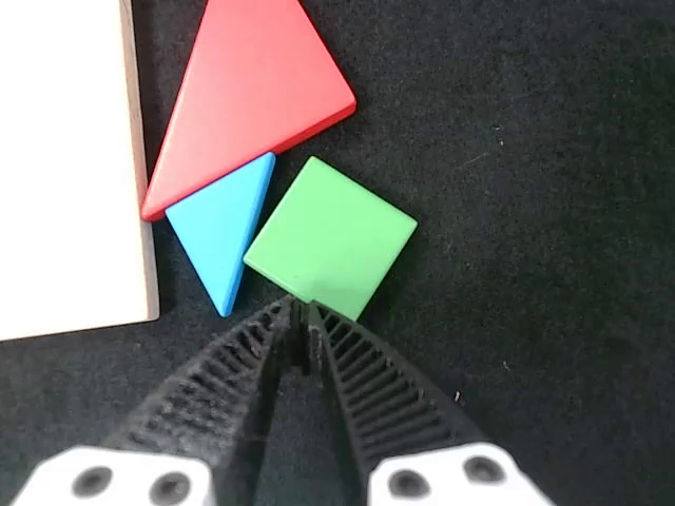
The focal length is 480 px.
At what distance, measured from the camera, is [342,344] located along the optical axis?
10.7 cm

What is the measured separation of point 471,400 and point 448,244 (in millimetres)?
44

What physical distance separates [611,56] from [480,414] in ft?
0.36

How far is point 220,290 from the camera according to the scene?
0.13 meters

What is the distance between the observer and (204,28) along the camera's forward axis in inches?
5.33

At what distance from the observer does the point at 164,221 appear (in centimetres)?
13.9

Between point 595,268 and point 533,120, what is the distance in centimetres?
4.6

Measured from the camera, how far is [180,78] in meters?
0.14

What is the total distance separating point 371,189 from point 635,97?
8.2cm

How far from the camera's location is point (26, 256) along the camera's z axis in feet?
0.43

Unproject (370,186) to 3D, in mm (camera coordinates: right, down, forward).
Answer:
(11, -18, 140)

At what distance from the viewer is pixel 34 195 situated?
132 mm

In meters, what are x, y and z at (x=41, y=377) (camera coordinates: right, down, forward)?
(-0.083, 0.038, 0.137)

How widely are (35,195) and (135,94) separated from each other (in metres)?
0.04

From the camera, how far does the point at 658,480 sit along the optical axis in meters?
0.13

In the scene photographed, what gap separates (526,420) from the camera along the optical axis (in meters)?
0.13

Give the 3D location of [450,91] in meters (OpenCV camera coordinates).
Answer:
(0.035, -0.046, 0.142)

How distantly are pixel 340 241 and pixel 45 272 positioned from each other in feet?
0.26
